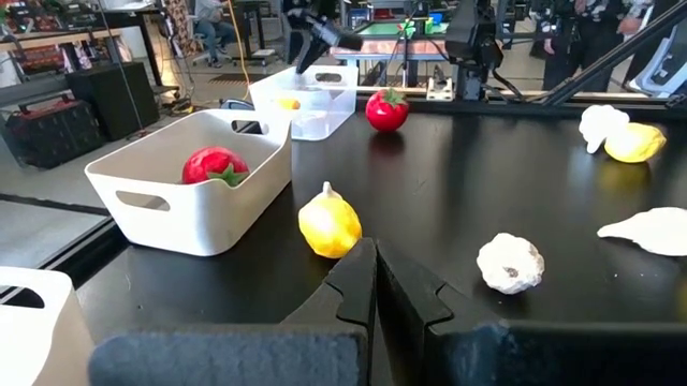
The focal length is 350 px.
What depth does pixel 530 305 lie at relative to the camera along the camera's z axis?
0.261m

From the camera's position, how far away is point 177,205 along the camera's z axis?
295mm

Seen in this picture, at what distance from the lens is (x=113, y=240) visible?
350 millimetres

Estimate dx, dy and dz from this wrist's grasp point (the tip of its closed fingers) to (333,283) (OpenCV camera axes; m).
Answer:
(-0.013, -0.001, -0.036)

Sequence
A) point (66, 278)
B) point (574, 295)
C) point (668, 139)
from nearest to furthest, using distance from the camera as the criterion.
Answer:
point (66, 278) < point (574, 295) < point (668, 139)

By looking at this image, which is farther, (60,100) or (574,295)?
(60,100)

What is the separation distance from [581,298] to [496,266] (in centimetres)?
7.2

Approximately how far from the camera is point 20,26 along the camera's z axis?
2.799 meters

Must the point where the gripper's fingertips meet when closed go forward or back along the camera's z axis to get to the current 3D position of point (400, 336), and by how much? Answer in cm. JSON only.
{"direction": "back", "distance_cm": 3.5}

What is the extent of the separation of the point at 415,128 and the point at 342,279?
548 mm

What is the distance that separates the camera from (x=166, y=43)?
3.722 m

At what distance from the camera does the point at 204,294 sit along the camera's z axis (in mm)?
285

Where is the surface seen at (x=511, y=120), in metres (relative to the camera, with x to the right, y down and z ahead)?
(0.292, -0.134, 0.609)

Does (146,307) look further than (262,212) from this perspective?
No

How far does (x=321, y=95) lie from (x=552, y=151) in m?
0.346

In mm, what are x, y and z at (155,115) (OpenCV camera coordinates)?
(-1777, -757, 3222)

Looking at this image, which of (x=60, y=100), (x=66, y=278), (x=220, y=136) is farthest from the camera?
(x=60, y=100)

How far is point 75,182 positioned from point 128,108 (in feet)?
2.986

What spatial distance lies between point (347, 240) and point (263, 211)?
0.437 feet

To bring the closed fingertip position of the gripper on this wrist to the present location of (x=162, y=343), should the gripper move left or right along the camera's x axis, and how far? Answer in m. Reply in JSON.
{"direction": "left", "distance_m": 0.029}

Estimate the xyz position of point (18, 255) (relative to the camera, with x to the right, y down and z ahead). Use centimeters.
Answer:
(-160.6, 29.2, 169.2)

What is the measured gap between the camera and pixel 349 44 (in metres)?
0.462

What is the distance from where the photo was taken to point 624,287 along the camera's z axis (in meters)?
0.271

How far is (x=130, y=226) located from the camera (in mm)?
331

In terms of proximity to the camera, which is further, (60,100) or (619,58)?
(60,100)

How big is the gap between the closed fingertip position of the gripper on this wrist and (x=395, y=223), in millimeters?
253

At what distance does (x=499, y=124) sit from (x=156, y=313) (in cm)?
56.4
